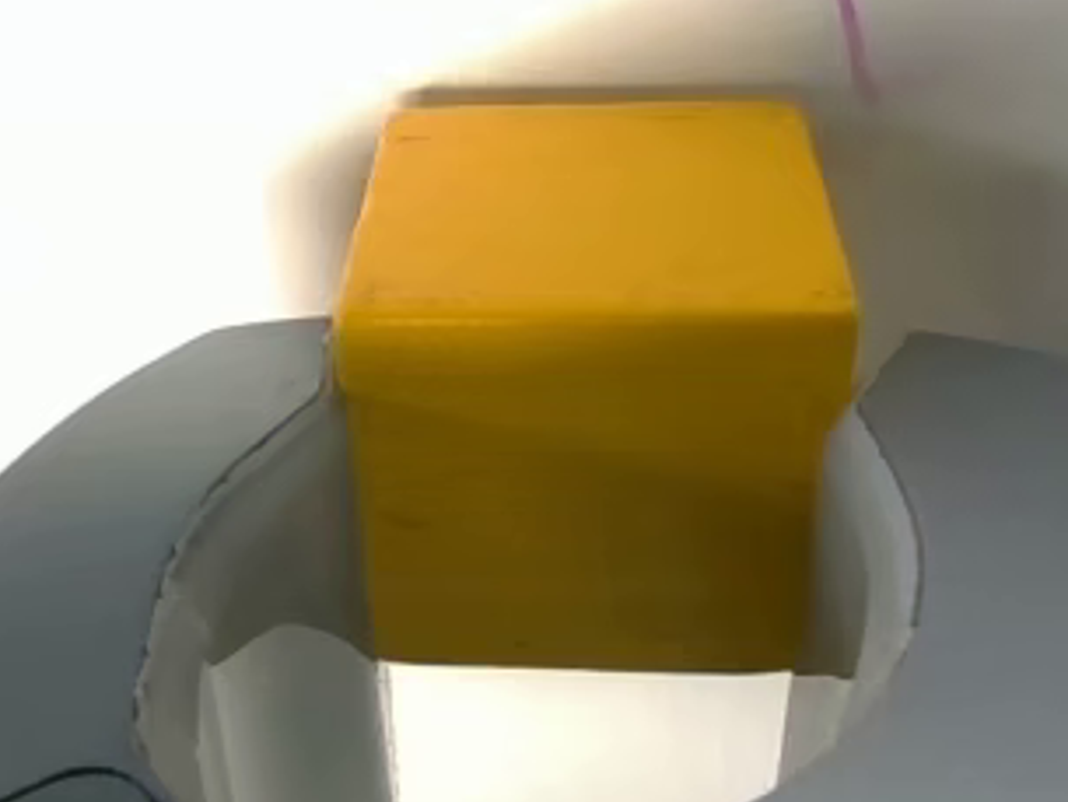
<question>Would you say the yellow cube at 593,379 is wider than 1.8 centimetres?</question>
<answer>Yep</answer>
